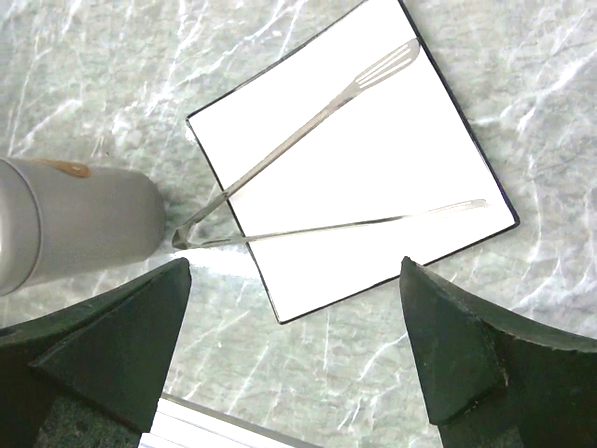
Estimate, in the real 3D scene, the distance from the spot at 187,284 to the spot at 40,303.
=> 42.7 cm.
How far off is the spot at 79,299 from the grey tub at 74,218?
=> 20.1 cm.
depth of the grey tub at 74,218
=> 28.5 cm.
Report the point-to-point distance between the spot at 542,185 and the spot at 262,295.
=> 26.2 cm.
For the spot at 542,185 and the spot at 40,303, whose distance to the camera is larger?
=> The spot at 40,303.
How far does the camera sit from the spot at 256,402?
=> 37.3 cm.
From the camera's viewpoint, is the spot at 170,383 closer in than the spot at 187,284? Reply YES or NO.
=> NO.
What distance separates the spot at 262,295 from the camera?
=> 36.3 cm.
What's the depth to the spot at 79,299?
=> 43.7 cm.
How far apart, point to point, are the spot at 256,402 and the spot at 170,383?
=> 10.4 cm.
